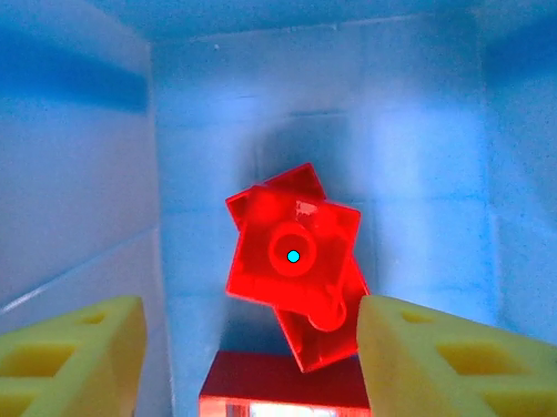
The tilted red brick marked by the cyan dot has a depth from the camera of fourteen centimetres.
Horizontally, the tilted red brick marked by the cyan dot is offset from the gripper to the right.
